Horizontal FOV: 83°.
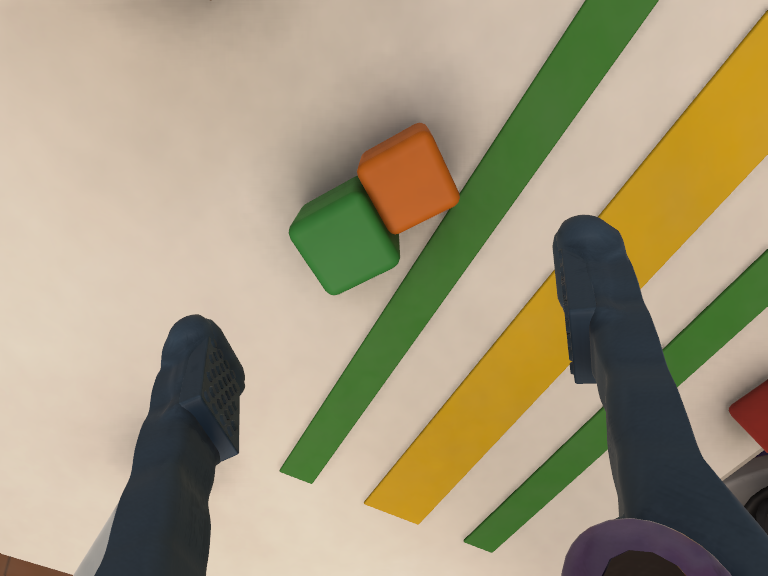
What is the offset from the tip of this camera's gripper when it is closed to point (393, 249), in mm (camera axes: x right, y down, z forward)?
(4, -25, 85)

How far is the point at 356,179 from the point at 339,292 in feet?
0.20

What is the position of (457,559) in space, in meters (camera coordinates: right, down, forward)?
(0.068, 0.253, 0.407)

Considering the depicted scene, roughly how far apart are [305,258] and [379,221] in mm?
42

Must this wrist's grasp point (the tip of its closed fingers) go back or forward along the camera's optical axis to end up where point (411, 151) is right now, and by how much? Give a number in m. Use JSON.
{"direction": "forward", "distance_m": 0.066}

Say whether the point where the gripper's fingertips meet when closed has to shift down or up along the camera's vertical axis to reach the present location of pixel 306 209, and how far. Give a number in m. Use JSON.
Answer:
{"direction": "up", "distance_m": 0.047}

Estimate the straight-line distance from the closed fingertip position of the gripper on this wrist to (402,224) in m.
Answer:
0.09

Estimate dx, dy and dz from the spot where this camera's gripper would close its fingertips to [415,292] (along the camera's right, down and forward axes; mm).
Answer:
(19, -3, 141)

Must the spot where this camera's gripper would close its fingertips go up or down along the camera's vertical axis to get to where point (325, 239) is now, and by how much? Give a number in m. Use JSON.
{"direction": "up", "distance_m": 0.029}

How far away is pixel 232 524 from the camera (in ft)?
1.27

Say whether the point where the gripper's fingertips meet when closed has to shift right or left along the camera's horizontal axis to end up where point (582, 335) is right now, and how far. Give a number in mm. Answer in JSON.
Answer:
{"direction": "right", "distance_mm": 42}

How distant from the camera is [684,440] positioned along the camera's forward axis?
0.06 m

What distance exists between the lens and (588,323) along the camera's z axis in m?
0.09

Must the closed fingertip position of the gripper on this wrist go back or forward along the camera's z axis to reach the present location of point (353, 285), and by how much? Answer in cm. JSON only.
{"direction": "forward", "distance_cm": 9.3}

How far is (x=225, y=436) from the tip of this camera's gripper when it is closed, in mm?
58

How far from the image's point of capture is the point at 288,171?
0.806ft

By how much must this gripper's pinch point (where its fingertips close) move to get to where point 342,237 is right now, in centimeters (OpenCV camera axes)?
(-2.1, -3.0, 8.0)

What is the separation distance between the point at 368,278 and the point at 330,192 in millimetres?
53

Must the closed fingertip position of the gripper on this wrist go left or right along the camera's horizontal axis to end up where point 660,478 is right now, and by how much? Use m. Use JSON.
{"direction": "right", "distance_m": 0.037}

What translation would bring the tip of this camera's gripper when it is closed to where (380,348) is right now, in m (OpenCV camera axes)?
(-0.003, 0.036, 0.161)
